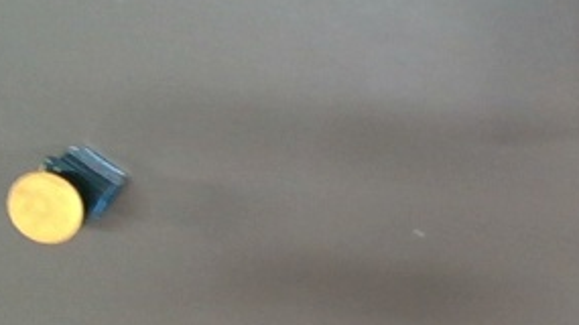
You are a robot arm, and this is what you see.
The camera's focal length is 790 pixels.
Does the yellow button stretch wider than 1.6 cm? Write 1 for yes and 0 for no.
1

